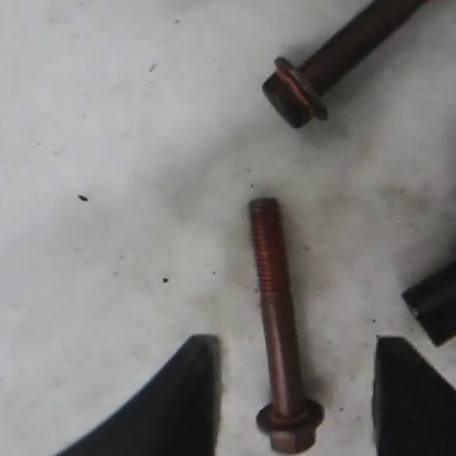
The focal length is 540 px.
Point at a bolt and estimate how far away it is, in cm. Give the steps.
Pixel: (292, 418)
Edge pixels: (284, 243), (291, 454)
Size in pixels = sqrt((291 - 284)^2 + (454 - 243)^2) = 211 px
Physical size: about 6.3 cm
Distance from the camera = focal length * physical size / size in pixels = 540 * 6.3 / 211 = 16.1 cm
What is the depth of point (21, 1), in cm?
15.3
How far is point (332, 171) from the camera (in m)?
0.162
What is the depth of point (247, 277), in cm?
16.7
